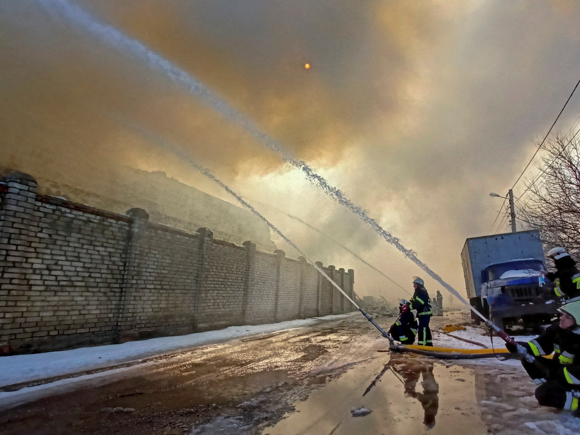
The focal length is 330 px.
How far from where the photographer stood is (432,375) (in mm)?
5190

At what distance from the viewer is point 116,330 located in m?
9.23

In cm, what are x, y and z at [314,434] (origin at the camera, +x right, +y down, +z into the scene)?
(22, 197, 296)

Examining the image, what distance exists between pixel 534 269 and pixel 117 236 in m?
13.3

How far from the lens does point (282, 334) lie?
11932 mm

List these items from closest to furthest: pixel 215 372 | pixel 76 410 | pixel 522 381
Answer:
pixel 76 410 → pixel 522 381 → pixel 215 372

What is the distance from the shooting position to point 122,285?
9585mm

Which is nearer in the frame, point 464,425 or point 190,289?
point 464,425

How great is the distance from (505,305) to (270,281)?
36.1 ft

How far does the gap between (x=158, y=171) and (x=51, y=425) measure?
29.6 meters

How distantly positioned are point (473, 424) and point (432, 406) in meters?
0.61

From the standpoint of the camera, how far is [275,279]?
18.2 metres

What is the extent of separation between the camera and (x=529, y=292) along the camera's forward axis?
9890 mm

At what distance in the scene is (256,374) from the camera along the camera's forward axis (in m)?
5.40

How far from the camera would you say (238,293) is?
14.8 m

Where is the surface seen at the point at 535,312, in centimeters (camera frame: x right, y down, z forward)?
(707, 275, 919)

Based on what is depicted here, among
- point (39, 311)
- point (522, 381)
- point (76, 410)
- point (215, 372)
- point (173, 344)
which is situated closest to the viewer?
point (76, 410)

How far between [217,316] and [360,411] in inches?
419

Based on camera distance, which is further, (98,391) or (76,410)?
(98,391)

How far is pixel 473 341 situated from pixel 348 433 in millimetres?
7582

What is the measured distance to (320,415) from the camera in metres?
3.46

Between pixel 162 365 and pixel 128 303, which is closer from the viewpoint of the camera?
pixel 162 365

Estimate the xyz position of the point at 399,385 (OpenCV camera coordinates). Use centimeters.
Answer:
(157, 241, 464)
